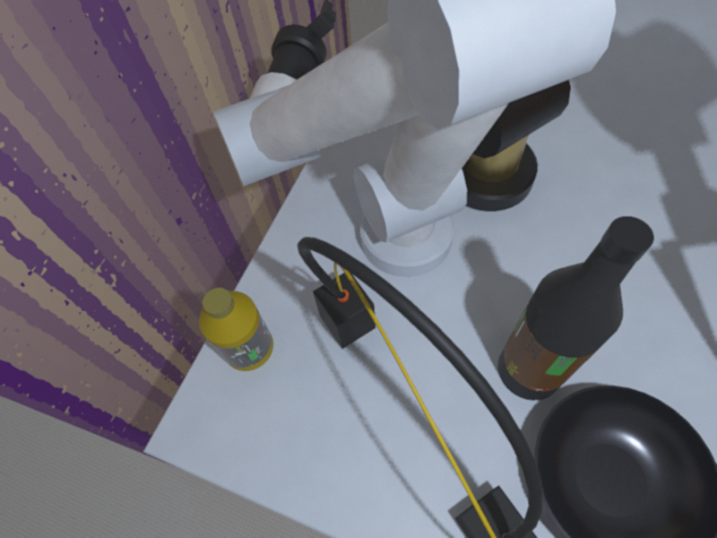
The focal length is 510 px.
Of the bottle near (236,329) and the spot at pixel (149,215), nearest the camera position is the bottle near (236,329).
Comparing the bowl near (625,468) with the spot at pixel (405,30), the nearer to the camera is the spot at pixel (405,30).
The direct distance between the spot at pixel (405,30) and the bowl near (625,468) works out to fifty-one centimetres.
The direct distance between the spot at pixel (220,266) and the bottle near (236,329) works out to sixty centimetres.
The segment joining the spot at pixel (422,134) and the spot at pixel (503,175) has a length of thirty-two centimetres.
